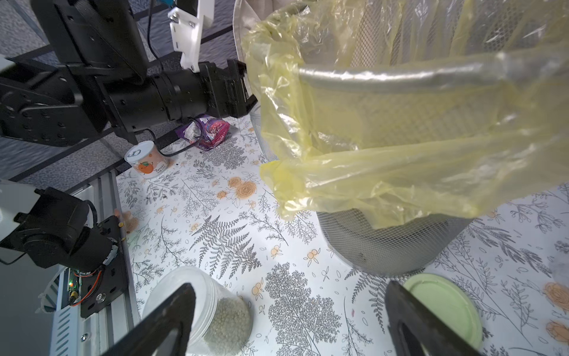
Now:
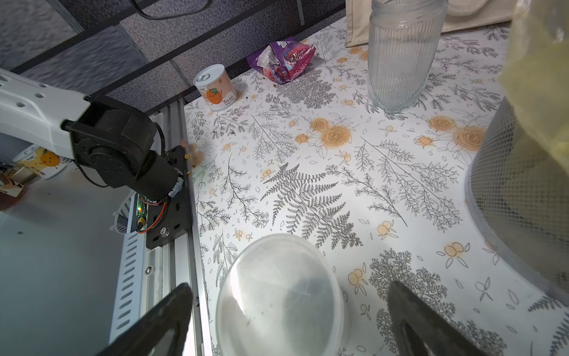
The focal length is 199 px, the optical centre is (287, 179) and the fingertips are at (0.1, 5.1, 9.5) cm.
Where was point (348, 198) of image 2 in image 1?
[253, 234]
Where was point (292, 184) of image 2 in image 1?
[214, 231]
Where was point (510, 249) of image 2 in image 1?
[336, 249]
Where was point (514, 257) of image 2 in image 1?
[338, 253]
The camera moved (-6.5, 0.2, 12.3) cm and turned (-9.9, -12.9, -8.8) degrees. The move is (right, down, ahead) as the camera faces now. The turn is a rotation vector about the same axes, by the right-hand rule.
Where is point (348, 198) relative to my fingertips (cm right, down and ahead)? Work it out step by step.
Same point in image 1: (253, 234)
Lens distortion: small
Without the rotation = (253, 234) rotated by (9.9, 12.9, 8.8) degrees = (293, 196)
Parallax in x = 293 - 348 = -55 px
Pixels from centre = 293 - 287 = 6 px
Depth = (focal length · move right - pixels from centre · move ahead) / parallax = (199 · (-6.5) - 6 · 12.3) / (-55) = (-1293.5 - 73.8) / (-55) = -1367.3 / (-55) = 24.9 cm
Right of the camera ≈ 7.7 cm
Down from the camera ≈ 2.2 cm
From the fingertips = (right, down, depth) - fingertips = (7.7, 2.2, 24.9) - (0.1, 5.1, 9.5) = (7.6, -2.9, 15.4) cm
Between the fingers? no
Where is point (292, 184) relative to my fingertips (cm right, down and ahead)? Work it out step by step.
Same point in image 1: (214, 231)
Lens distortion: small
Without the rotation = (214, 231) rotated by (9.9, 12.9, 8.8) degrees = (259, 186)
Parallax in x = 259 - 292 = -33 px
Pixels from centre = 259 - 287 = -28 px
Depth = (focal length · move right - pixels from centre · move ahead) / parallax = (199 · (-6.5) - (-28) · 12.3) / (-33) = (-1293.5 - (-344.4)) / (-33) = -949.1 / (-33) = 28.8 cm
Right of the camera = (x - centre x) · depth / focal length = (292 - 287) · 28.8 / 199 = 0.7 cm
Down from the camera = (y - centre y) · depth / focal length = (184 - 179) · 28.8 / 199 = 0.7 cm
From the fingertips = (right, down, depth) - fingertips = (0.7, 0.7, 28.8) - (0.1, 5.1, 9.5) = (0.6, -4.4, 19.3) cm
Between the fingers? no
